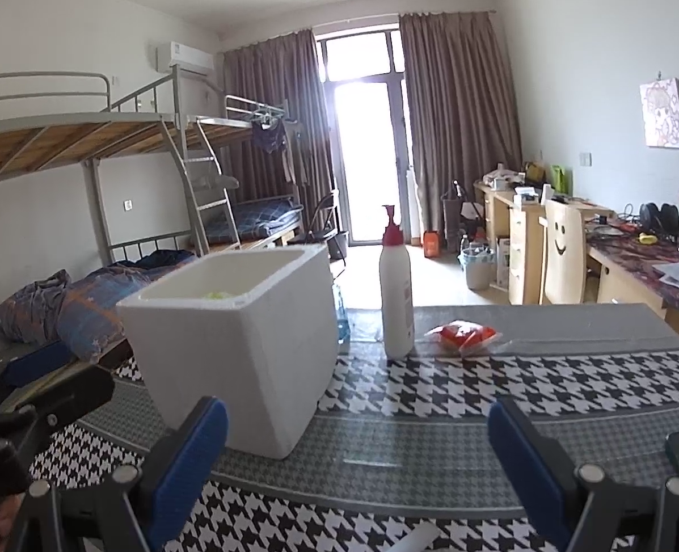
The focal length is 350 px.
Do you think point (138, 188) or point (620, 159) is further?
point (138, 188)

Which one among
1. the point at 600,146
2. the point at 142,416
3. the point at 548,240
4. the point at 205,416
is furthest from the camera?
the point at 600,146

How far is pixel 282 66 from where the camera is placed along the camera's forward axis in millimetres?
3523

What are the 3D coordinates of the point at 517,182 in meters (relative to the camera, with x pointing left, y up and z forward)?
(-1.446, 0.795, 2.537)

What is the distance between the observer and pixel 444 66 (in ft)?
10.350

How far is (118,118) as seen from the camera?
4.562ft

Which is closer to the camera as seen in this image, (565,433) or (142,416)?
(565,433)

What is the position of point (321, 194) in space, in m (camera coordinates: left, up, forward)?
(0.204, 0.930, 3.893)

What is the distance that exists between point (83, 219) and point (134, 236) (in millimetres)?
572

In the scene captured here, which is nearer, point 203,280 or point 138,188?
point 203,280

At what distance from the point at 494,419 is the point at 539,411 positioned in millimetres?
274

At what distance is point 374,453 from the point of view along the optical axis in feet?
0.958

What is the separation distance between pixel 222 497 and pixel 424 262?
3.237 meters

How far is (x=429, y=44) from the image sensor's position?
3.109 metres

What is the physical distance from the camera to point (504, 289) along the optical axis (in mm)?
2445

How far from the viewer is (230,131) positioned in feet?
8.998

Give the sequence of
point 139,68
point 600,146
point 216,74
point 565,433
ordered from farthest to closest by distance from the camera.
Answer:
point 216,74, point 139,68, point 600,146, point 565,433

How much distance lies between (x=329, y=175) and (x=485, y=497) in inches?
150.94

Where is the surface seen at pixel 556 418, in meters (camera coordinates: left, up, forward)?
(-0.221, -0.142, 0.283)

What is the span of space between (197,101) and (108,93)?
8.061ft

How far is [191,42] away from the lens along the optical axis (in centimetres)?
309.2

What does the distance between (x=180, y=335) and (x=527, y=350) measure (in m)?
0.416

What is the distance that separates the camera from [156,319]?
277 millimetres
